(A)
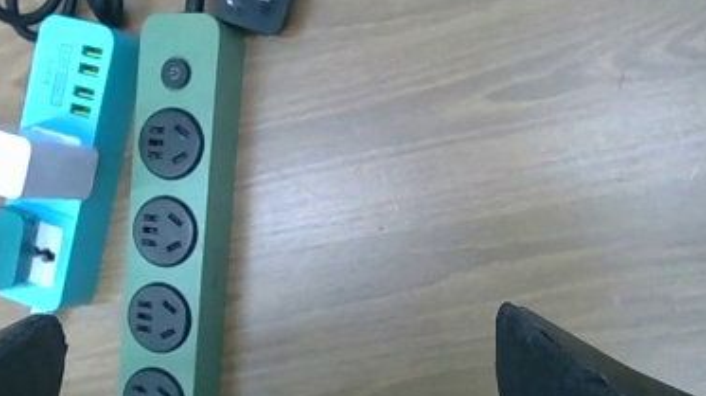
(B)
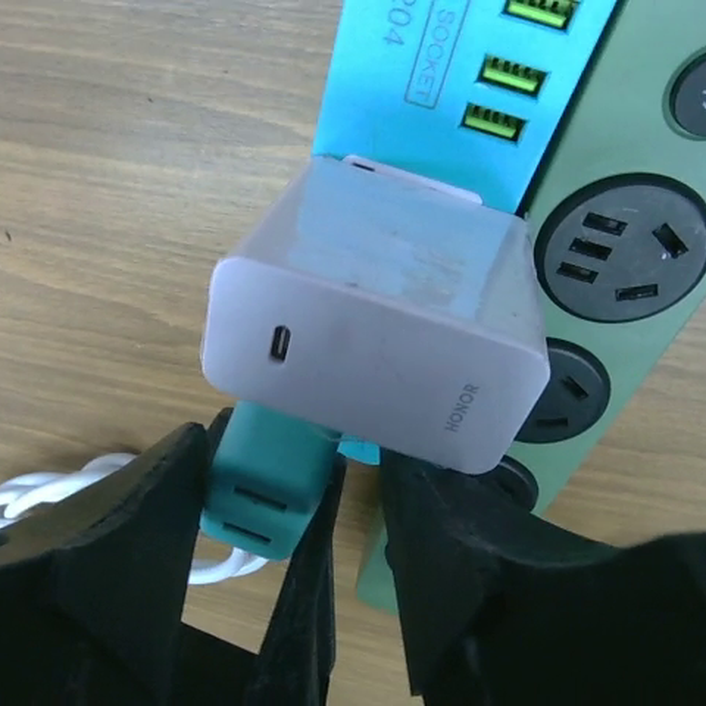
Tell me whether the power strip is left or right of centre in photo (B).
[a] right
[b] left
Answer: a
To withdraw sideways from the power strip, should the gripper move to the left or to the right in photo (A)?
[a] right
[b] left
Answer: a
